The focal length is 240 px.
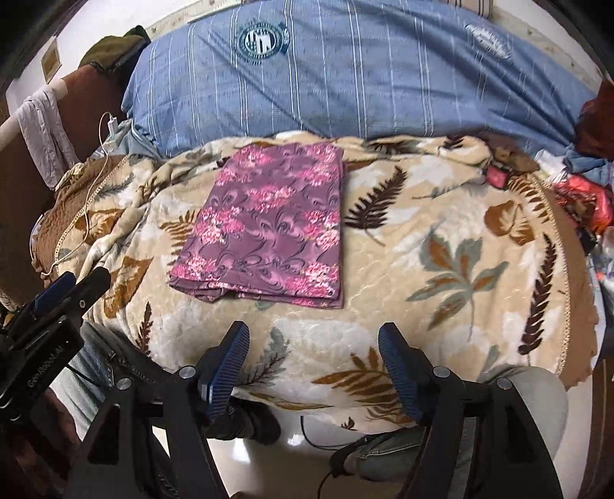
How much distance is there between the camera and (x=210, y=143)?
20.69 inches

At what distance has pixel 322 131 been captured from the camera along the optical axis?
49.4cm

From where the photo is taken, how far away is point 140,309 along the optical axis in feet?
0.97

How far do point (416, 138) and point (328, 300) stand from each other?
0.43 metres

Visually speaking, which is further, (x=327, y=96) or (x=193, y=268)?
(x=327, y=96)

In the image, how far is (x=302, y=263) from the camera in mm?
268

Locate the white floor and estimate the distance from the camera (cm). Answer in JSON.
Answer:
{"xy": [291, 461], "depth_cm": 47.3}

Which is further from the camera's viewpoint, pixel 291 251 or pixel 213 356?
pixel 291 251

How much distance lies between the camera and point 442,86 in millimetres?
366

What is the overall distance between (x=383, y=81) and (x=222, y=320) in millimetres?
567

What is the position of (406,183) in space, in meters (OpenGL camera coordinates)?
(0.174, 0.142, -0.384)

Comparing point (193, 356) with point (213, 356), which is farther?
point (193, 356)

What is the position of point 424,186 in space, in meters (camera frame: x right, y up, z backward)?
(0.201, 0.135, -0.367)

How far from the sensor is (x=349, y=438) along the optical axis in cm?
49.8

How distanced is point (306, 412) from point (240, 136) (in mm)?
639

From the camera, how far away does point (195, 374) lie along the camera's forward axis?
0.234 feet

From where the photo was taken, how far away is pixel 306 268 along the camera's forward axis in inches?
10.50

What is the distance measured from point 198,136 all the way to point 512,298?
0.77m
